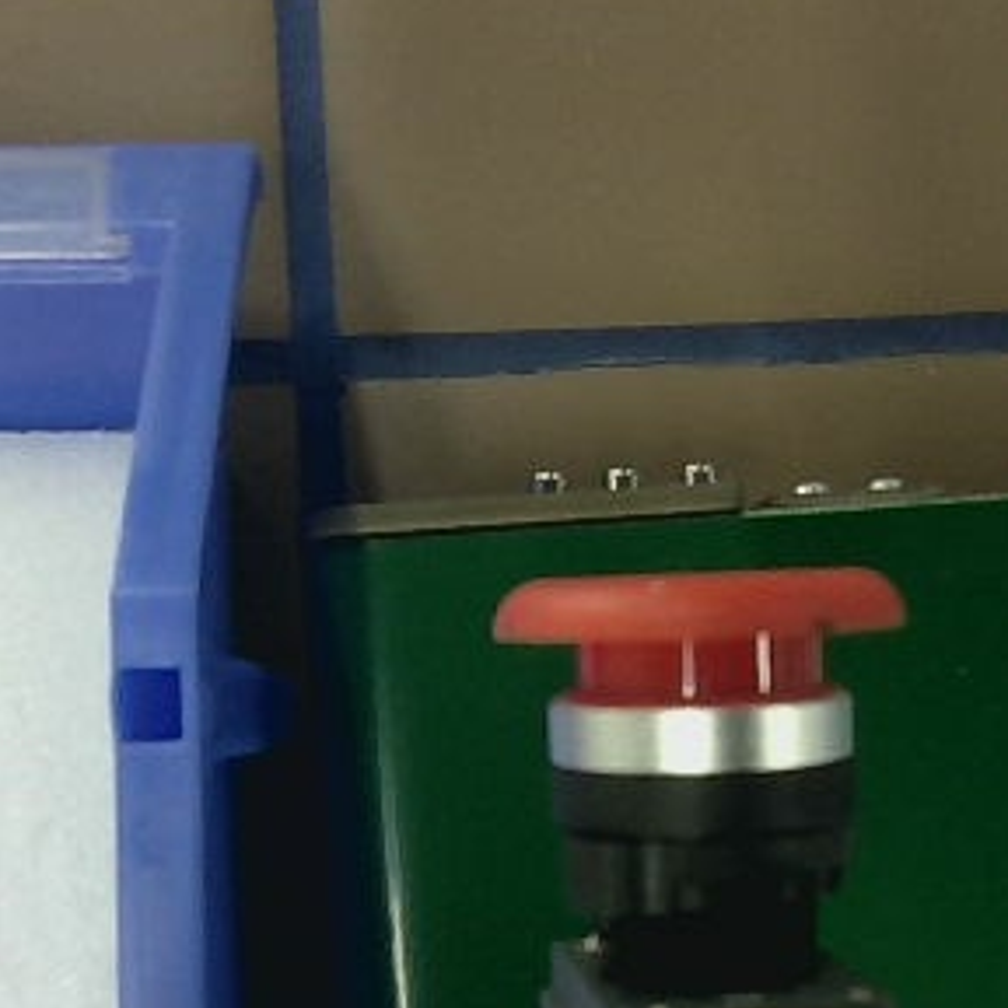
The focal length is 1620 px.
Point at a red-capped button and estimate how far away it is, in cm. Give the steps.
Position in the image: (736, 635)
Opposite edges: (698, 576), (702, 702)
Apparent size = √((702 − 698)² + (702 − 576)²) = 126 px
Actual size ≈ 1.2 cm
Distance from the camera = focal length × actual size / apparent size = 1620 × 1.2 / 126 = 15.4 cm
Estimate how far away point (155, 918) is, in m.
0.223
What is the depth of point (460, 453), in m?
0.354
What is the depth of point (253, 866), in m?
0.333
